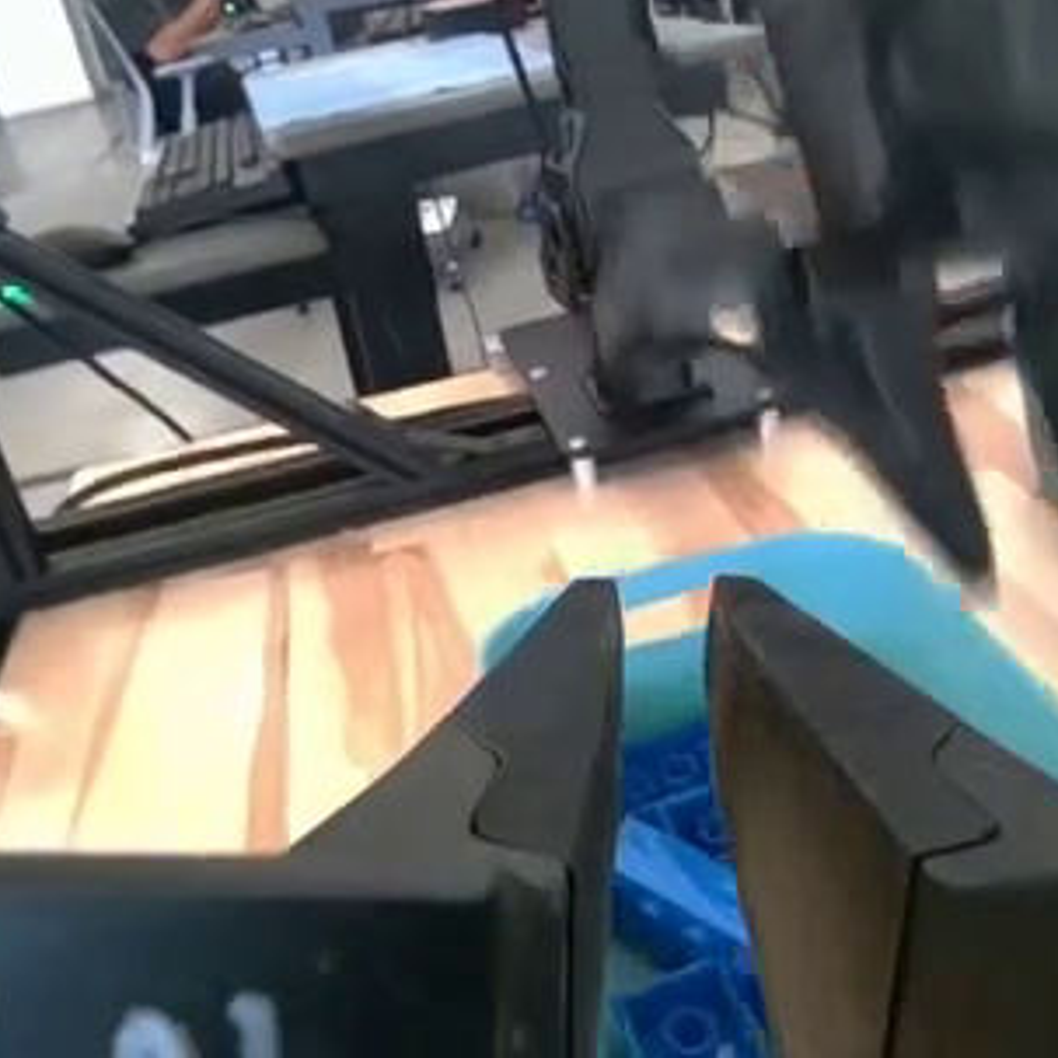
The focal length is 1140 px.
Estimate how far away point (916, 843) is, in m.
0.060
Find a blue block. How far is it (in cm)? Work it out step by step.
Location: (675, 913)
Opposite edges: (664, 831), (685, 965)
Size in the image = √((685 − 664)² + (965 − 831)²) = 136 px
True size ≈ 3.8 cm
Depth = focal length × true size ÷ size in the image = 1140 × 3.8 ÷ 136 = 31.9 cm
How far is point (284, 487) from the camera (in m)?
0.646
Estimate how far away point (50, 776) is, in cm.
47.4
